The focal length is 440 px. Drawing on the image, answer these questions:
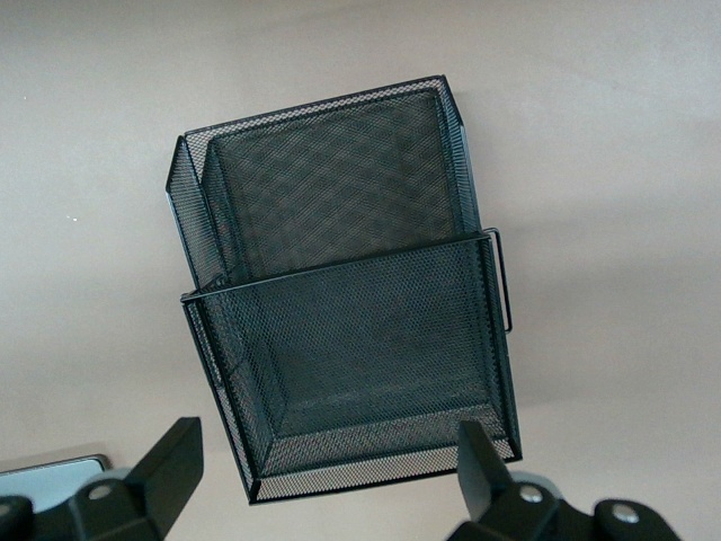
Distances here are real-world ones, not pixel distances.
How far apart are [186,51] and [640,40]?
460 mm

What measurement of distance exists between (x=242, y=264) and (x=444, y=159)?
24.8cm

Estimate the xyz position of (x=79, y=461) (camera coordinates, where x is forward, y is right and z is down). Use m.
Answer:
(0.551, -0.362, 0.241)

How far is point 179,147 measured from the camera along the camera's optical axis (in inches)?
14.95

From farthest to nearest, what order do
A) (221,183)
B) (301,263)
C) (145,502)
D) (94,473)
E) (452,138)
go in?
(94,473), (301,263), (221,183), (452,138), (145,502)

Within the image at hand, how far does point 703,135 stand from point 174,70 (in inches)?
21.89

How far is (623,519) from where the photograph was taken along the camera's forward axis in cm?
9.4

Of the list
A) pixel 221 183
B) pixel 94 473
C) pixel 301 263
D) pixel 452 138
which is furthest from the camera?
pixel 94 473

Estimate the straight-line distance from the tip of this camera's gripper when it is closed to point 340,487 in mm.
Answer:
255

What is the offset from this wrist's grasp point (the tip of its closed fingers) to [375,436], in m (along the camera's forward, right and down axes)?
(0.272, 0.023, 0.105)

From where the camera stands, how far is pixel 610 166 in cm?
45.9

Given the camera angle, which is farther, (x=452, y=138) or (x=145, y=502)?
(x=452, y=138)

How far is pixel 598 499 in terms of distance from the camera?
1.809 ft

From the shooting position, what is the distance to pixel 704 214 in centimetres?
46.8

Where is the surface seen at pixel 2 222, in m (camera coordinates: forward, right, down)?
(0.491, -0.410, -0.057)

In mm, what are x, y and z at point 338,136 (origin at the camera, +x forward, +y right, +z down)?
(458, -26, -143)

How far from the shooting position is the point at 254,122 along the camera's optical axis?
410 millimetres

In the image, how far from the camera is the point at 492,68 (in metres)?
0.441

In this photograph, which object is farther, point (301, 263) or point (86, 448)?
point (86, 448)

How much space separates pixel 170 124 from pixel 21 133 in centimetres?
16.5

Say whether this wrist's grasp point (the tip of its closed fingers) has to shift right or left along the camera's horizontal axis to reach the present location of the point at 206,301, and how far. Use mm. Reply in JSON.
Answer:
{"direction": "left", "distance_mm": 121}

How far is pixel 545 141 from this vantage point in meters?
0.456

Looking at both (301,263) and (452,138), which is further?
(301,263)

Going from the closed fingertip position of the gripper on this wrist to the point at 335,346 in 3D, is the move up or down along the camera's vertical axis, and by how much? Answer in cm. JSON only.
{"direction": "down", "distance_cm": 2.6}

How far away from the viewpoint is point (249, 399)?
426 millimetres

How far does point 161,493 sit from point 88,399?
51.8 cm

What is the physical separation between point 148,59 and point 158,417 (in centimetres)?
41.5
